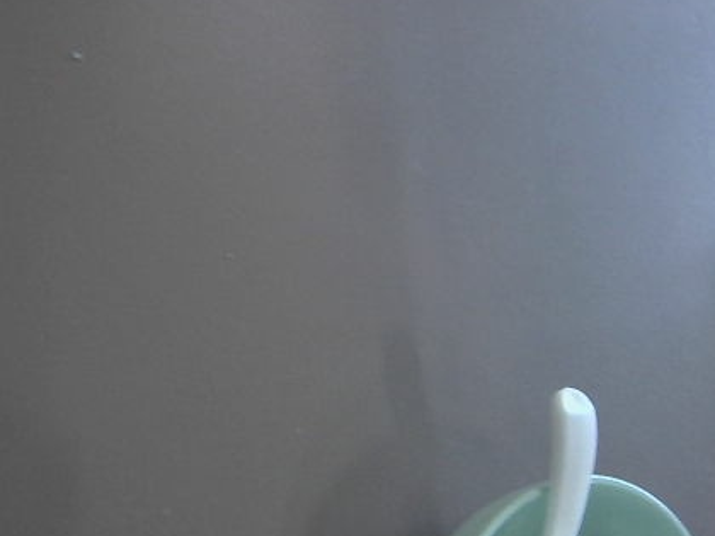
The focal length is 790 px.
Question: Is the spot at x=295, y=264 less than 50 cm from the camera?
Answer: Yes

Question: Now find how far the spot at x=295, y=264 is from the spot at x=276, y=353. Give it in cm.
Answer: approx 3.8 cm

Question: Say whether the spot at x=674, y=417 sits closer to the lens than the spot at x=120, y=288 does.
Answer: No

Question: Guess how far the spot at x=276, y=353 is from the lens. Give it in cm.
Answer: 31.3 cm, roughly.

